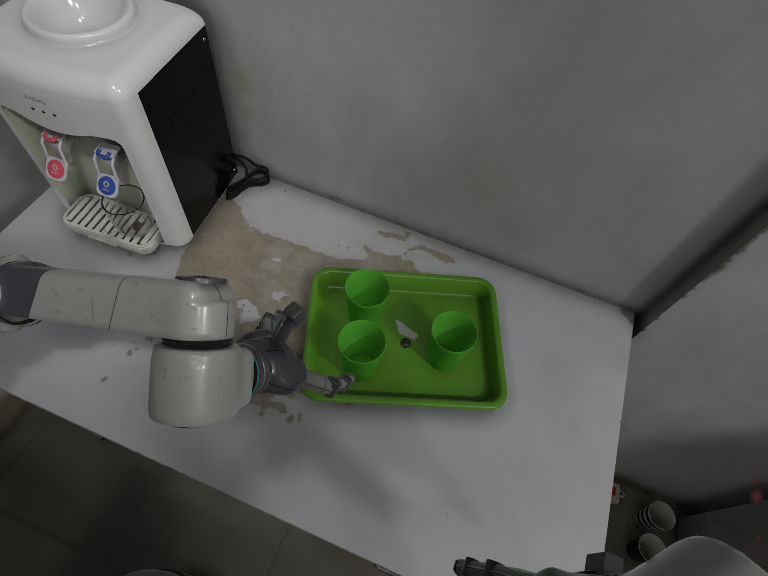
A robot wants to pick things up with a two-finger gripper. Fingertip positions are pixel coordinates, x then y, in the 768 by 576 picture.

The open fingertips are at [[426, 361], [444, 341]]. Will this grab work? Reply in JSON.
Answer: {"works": true}

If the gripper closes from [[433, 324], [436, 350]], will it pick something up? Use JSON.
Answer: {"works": false, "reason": "finger_hits_object"}

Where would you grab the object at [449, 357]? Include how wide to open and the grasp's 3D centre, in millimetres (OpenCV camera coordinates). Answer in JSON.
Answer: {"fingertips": [[421, 340], [468, 366]], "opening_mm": 88, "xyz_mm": [100, 108, 802]}

